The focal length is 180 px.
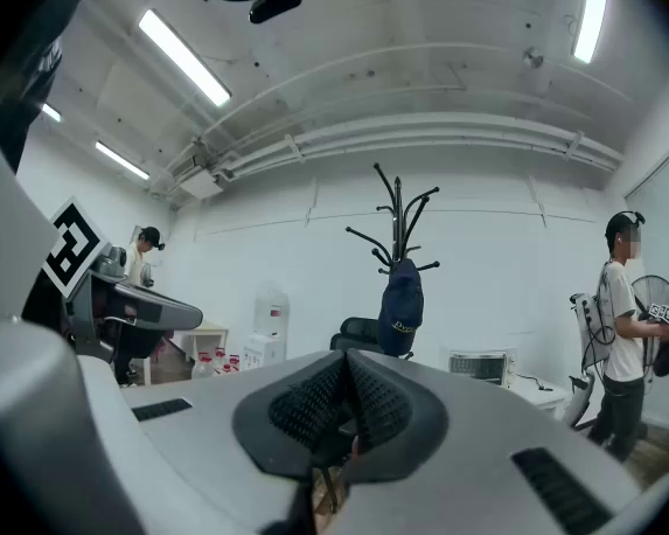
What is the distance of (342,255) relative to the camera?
176.0cm

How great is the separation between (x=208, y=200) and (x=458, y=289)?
183.61 inches

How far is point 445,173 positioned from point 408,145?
0.514 m

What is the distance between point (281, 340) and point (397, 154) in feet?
8.148

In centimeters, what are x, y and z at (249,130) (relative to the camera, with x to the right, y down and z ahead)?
(-141.4, -219.2, 226.6)

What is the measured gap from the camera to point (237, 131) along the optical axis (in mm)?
2258

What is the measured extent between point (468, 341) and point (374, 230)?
130.2 centimetres

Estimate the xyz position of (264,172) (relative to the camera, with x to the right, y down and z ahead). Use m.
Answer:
(-1.228, -1.627, 2.722)

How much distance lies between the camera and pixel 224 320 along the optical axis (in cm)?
222.4

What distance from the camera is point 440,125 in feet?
3.948

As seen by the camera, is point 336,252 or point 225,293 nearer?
point 336,252

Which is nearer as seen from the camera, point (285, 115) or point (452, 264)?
point (452, 264)

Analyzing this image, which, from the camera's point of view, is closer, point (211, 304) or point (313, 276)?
point (313, 276)

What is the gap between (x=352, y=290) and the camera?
5.351 ft

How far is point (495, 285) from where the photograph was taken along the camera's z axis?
113.9cm

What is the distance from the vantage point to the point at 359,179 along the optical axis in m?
1.938

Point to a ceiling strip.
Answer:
(187, 57)

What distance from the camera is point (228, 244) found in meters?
2.575
